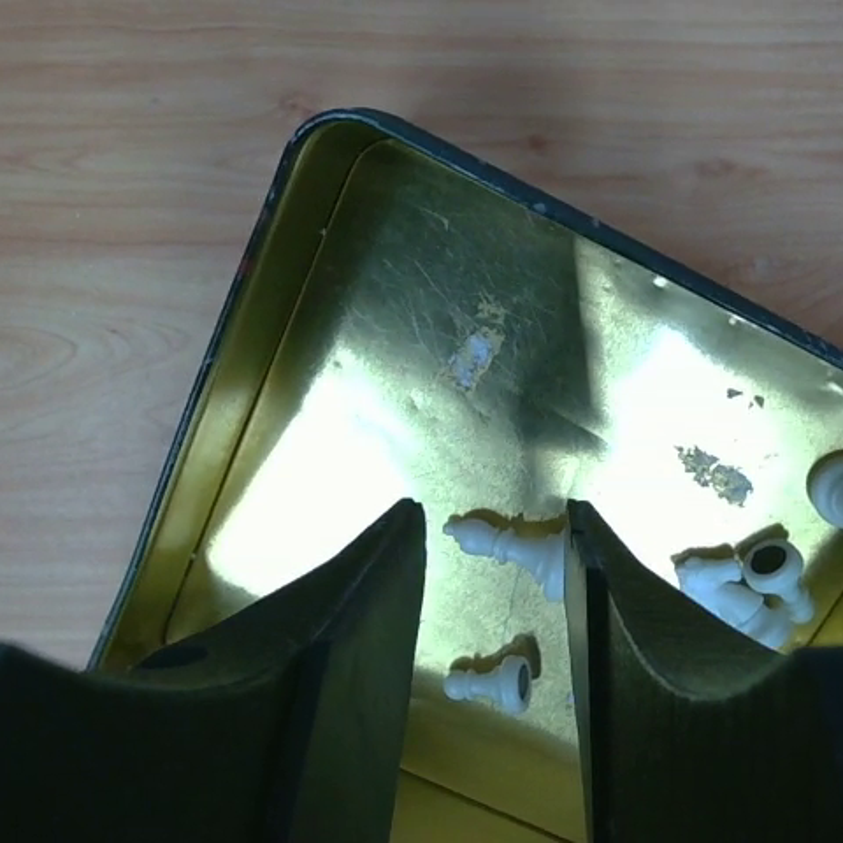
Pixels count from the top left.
Operator: Please tell me the depth of the gold tin @ x=471, y=359 as seen from the camera.
Robot: 7.8 inches
Operator: From the jaws, how far left or right is the gold tin @ x=471, y=359?
Robot: left: 0.3 inches
